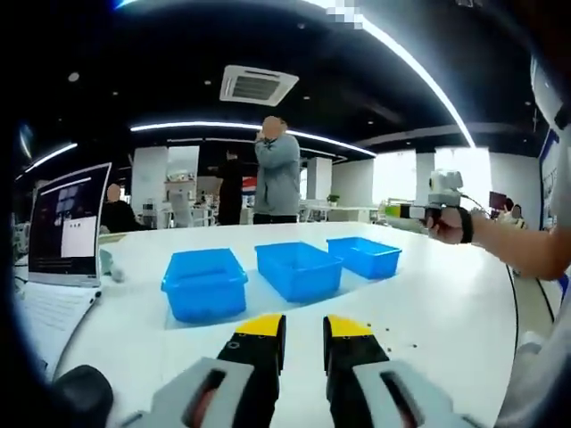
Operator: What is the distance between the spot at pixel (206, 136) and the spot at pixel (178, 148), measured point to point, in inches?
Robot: Just about 41.0 in.
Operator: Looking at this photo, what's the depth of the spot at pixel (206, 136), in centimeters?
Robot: 395.9 cm.
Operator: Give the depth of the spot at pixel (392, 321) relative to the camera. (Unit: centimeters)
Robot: It's roughly 22.2 cm from the lens.
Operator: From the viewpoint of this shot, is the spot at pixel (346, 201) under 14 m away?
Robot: yes
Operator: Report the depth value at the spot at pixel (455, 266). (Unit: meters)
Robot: Its depth is about 0.416 m.
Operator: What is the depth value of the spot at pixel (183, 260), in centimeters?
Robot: The depth is 32.5 cm.
